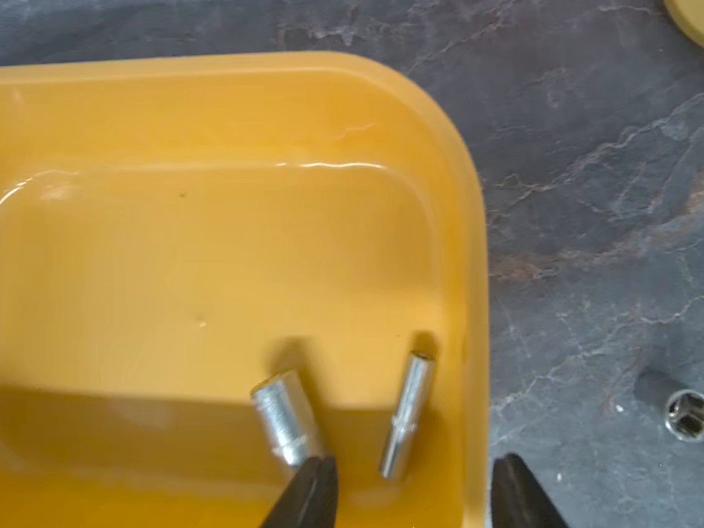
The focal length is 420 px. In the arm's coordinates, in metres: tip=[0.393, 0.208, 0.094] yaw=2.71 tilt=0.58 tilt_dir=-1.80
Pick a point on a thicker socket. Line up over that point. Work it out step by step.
Thicker socket: pixel (286, 426)
Spot straight below the gripper: (439, 391)
Error right in the image ≈ -0.058 m
Error up in the image ≈ -0.011 m
Image right, in the arm's axes = (cos(yaw), sin(yaw)) = (cos(2.71), sin(2.71)) = (-0.908, 0.418)
Image up, in the arm's axes = (-sin(yaw), cos(yaw)) = (-0.418, -0.908)
Move = error right * image right + error up * image up = -0.058 * (-0.908, 0.418) + (-0.011) * (-0.418, -0.908) = (0.057, -0.014) m
Target = tip + move = (0.393, 0.208) + (0.057, -0.014) = (0.450, 0.194) m
Length of the move = sqrt(0.057^2 + (-0.014)^2) = 0.059 m
Lined up to begin with (within 0.02 m)? 0.059 >= 0.02, so no
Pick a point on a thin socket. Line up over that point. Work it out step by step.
Thin socket: pixel (407, 416)
Spot straight below the gripper: (439, 391)
Error right in the image ≈ -0.012 m
Error up in the image ≈ -0.009 m
Image right, in the arm's axes = (cos(yaw), sin(yaw)) = (cos(2.71), sin(2.71)) = (-0.908, 0.418)
Image up, in the arm's axes = (-sin(yaw), cos(yaw)) = (-0.418, -0.908)
Move = error right * image right + error up * image up = -0.012 * (-0.908, 0.418) + (-0.009) * (-0.418, -0.908) = (0.015, 0.003) m
Target = tip + move = (0.393, 0.208) + (0.015, 0.003) = (0.408, 0.211) m
Length of the move = sqrt(0.015^2 + 0.003^2) = 0.015 m
Lined up to begin with (within 0.02 m)? 0.015 < 0.02, so yes
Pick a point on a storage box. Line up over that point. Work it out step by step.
Storage box: pixel (149, 254)
Spot straight below the gripper: (439, 391)
Error right in the image ≈ -0.132 m
Error up in the image ≈ 0.053 m
Image right, in the arm's axes = (cos(yaw), sin(yaw)) = (cos(2.71), sin(2.71)) = (-0.908, 0.418)
Image up, in the arm's axes = (-sin(yaw), cos(yaw)) = (-0.418, -0.908)
Move = error right * image right + error up * image up = -0.132 * (-0.908, 0.418) + 0.053 * (-0.418, -0.908) = (0.098, -0.103) m
Target = tip + move = (0.393, 0.208) + (0.098, -0.103) = (0.491, 0.105) m
Length of the move = sqrt(0.098^2 + (-0.103)^2) = 0.142 m
Lined up to begin with (within 0.02 m)? 0.142 >= 0.02, so no
